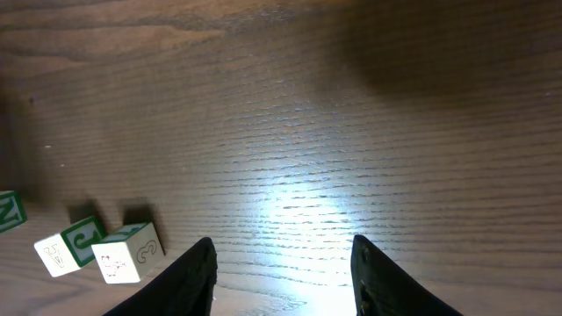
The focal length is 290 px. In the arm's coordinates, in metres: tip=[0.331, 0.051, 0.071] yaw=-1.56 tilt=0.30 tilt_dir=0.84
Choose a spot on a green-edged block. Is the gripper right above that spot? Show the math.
Green-edged block: pixel (84, 233)
Going straight down, the gripper lands at: (309, 184)
Offset right in the image ≈ -0.165 m
Offset up in the image ≈ -0.047 m
Image right, in the arm's axes = (cos(yaw), sin(yaw)) = (cos(-1.56), sin(-1.56)) = (0.011, -1.000)
Image up, in the arm's axes = (-sin(yaw), cos(yaw)) = (1.000, 0.011)
Move = offset right × image right + offset up × image up = -0.165 × (0.011, -1.000) + (-0.047) × (1.000, 0.011) = (-0.049, 0.164) m
Goal = tip + move = (0.331, 0.051) + (-0.049, 0.164) = (0.282, 0.215) m
Distance to move = √((-0.049)² + 0.164²) = 0.171 m
Lined up (within 0.02 m)? 0.171 ≥ 0.02, so no
